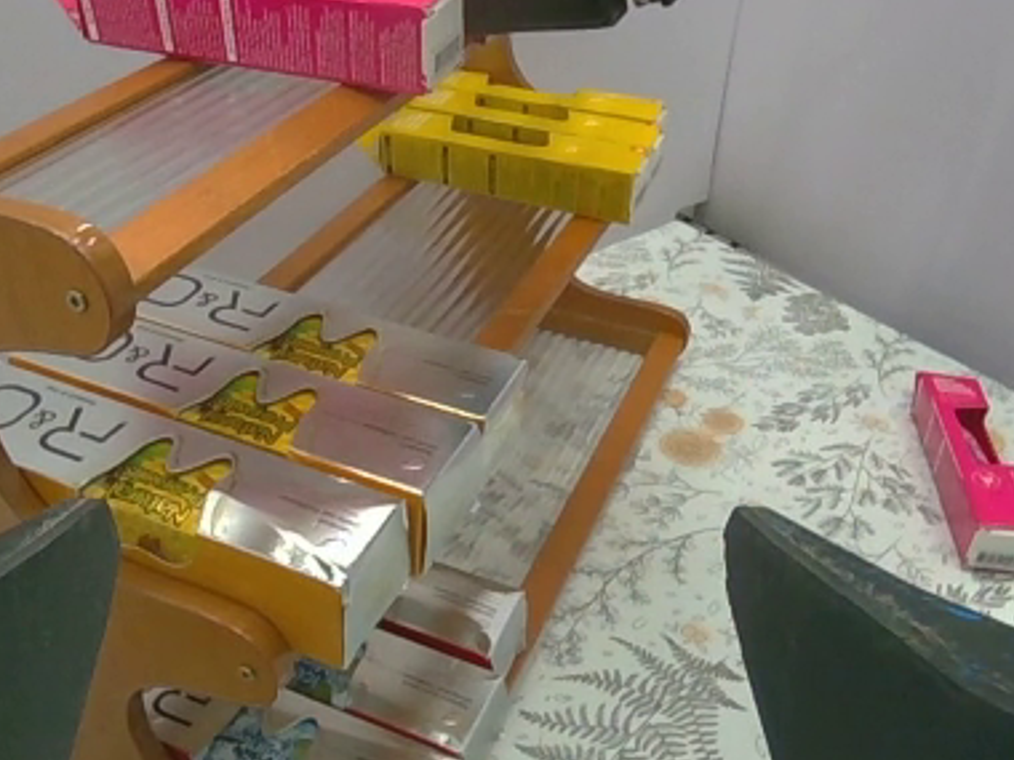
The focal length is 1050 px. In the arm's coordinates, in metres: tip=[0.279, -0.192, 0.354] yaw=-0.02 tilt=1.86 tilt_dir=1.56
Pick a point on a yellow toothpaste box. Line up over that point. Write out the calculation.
Yellow toothpaste box: pixel (302, 545)
Spot straight below the gripper: below the picture
Offset right in the picture ≈ -0.036 m
Offset up in the picture ≈ 0.137 m
Picture right, in the arm's axes = (cos(yaw), sin(yaw)) = (cos(-0.02), sin(-0.02)) = (1.000, -0.020)
Picture up, in the arm's axes = (-sin(yaw), cos(yaw)) = (0.020, 1.000)
Move = offset right · picture right + offset up · picture up = -0.036 · (1.000, -0.020) + 0.137 · (0.020, 1.000) = (-0.033, 0.138) m
New position = tip + move = (0.279, -0.192) + (-0.033, 0.138) = (0.246, -0.054) m
Length of the move = √((-0.033)² + 0.138²) = 0.142 m
Already lined up (within 0.02 m)? 0.142 ≥ 0.02, so no
